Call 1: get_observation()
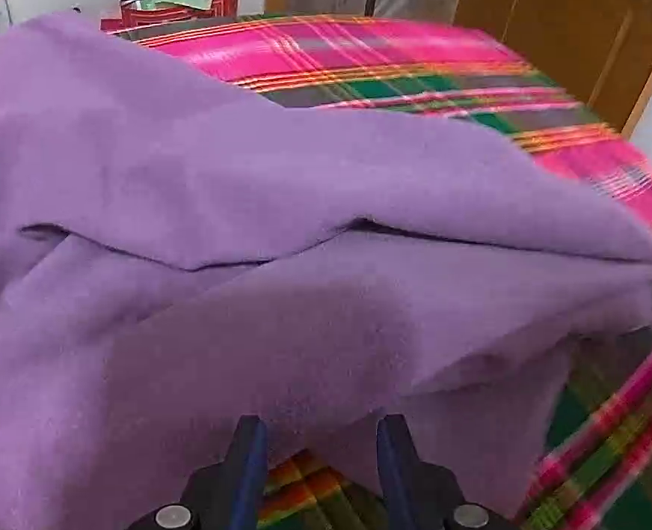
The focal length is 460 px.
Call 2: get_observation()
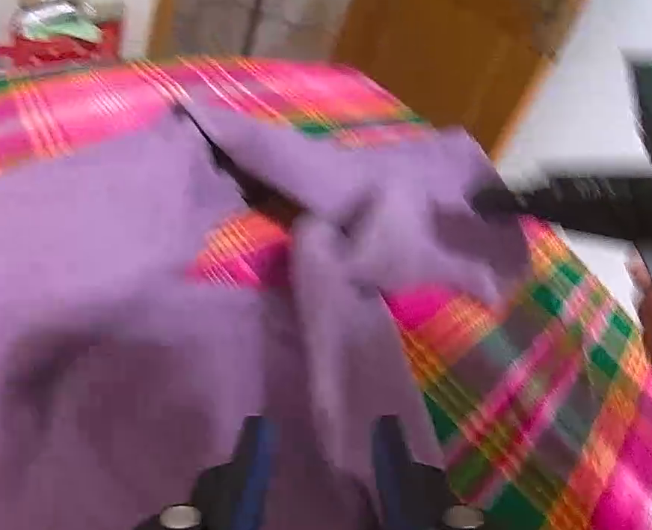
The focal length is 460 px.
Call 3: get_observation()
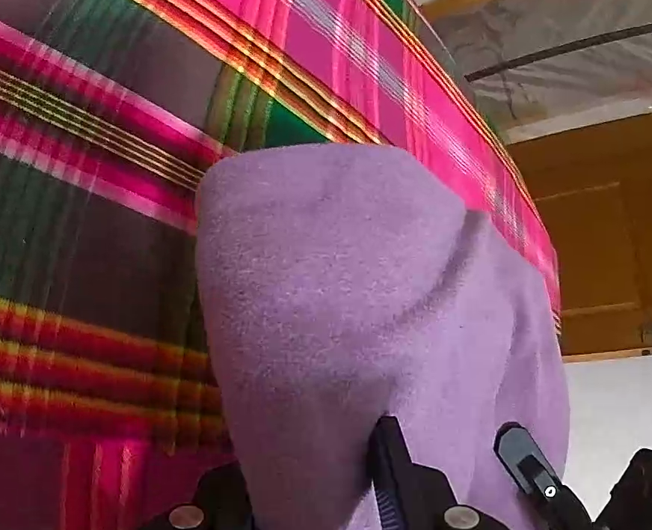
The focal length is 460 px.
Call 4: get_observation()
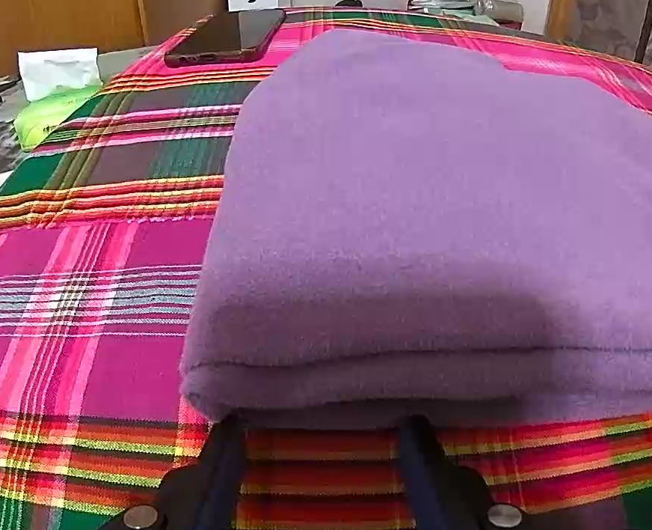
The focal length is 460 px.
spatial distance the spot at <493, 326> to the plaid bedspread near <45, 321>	15.4 cm.
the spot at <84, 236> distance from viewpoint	18.4 cm.
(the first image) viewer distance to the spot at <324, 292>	15.3 cm.
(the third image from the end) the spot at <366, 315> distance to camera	25.4 cm.
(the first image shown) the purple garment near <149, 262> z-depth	16.4 cm.
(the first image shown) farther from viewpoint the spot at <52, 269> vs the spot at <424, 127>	The spot at <424, 127>.
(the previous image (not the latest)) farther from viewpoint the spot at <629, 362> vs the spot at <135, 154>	The spot at <629, 362>.
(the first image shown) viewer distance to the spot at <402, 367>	14.2 cm.
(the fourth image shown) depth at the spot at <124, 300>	15.8 cm.
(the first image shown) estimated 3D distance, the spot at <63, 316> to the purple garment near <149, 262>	3.9 cm.
